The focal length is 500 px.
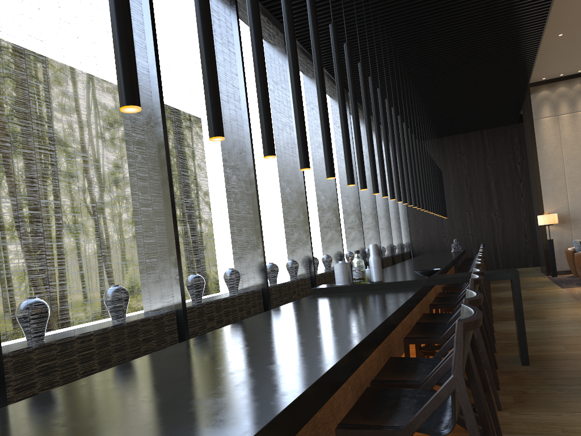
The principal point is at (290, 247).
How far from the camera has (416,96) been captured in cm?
1003

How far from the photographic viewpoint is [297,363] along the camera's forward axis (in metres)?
1.86

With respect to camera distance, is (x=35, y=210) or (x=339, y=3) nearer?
(x=339, y=3)

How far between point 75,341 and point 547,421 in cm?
268

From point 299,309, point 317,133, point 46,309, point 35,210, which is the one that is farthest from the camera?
point 35,210

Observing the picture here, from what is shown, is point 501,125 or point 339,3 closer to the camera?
point 339,3

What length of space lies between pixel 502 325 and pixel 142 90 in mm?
4653

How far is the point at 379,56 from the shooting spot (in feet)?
25.3

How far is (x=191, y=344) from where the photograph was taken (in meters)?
2.58

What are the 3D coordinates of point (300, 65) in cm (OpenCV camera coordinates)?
(15, -277, 762)

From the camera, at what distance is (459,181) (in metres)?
14.3

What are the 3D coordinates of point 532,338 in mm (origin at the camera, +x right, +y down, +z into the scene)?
(2417, 901, 5017)

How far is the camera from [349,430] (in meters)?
1.76

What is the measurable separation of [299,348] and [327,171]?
156cm

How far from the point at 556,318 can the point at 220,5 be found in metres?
5.08

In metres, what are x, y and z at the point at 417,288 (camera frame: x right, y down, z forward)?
(1.05, 0.34, 4.16)

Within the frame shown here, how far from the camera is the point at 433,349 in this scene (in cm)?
380

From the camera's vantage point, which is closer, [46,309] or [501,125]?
[46,309]

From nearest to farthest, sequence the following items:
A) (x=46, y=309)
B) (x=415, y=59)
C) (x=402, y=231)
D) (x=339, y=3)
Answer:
(x=46, y=309), (x=339, y=3), (x=415, y=59), (x=402, y=231)

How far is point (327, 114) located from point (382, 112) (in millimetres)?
2477

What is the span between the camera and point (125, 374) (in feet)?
6.59

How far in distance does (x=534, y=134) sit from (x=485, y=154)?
3164 mm

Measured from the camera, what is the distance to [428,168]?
1005cm
